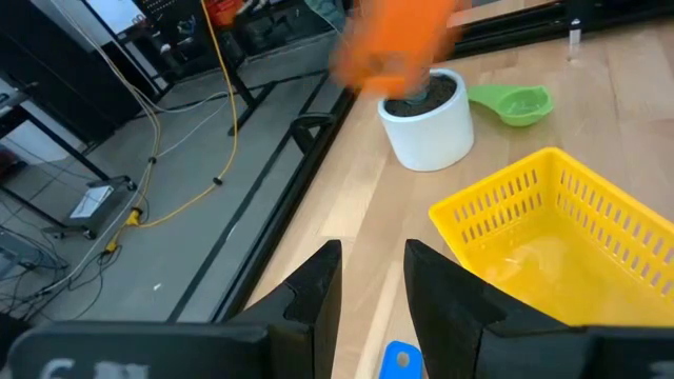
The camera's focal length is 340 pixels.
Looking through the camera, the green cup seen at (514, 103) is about 0.39 metres away.
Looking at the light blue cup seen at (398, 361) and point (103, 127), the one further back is point (103, 127).
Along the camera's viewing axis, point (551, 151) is 0.27 metres out.
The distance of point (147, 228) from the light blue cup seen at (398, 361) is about 2.56 metres.
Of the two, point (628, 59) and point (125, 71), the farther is point (125, 71).
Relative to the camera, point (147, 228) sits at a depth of 2.40 metres.
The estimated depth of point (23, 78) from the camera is 3.23 metres.
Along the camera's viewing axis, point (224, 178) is 2.44 metres out.
